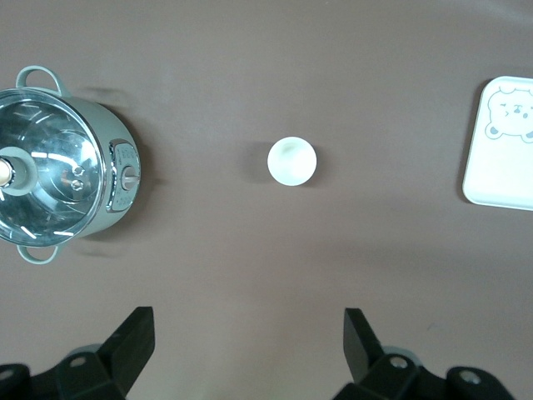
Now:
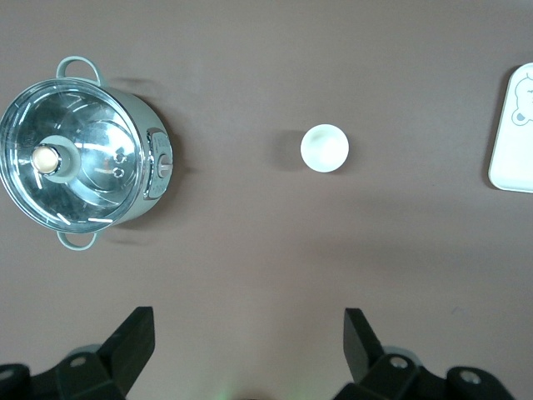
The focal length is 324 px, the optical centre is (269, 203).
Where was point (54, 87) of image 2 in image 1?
[13, 97]
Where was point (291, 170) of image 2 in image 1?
[262, 182]
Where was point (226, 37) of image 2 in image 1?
[196, 47]
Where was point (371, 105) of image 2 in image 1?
[343, 117]
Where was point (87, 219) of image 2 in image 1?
[50, 232]
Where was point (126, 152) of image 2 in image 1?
[93, 163]
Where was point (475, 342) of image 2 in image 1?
[451, 359]
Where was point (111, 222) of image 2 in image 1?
[71, 235]
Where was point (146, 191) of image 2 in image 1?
[109, 203]
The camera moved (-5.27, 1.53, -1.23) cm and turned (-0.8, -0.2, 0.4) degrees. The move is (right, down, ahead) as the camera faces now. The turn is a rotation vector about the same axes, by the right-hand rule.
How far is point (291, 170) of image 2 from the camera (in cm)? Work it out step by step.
Same point in image 1: (262, 182)
Lens distortion: small
With the camera's turn undone = (262, 182) rotated by (0.8, 0.2, -0.4) degrees = (263, 177)
Parallax in x = 263 − 291 = -28 px
Pixels from centre = 263 − 269 = -6 px
Depth = (focal length × move right − pixels from centre × move ahead) / parallax = (324 × (-5.27) − (-6) × (-1.23)) / (-28) = (-1707.48 − 7.38) / (-28) = -1714.86 / (-28) = 61.2 cm
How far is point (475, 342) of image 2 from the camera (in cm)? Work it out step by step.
Same point in image 1: (451, 359)
Lens distortion: small
With the camera's turn undone = (451, 359) rotated by (0.8, 0.2, -0.4) degrees = (452, 352)
Parallax in x = 452 − 475 = -23 px
Pixels from centre = 452 − 269 = 183 px
Depth = (focal length × move right − pixels from centre × move ahead) / parallax = (324 × (-5.27) − 183 × (-1.23)) / (-23) = (-1707.48 − (-225.09)) / (-23) = -1482.39 / (-23) = 64.5 cm
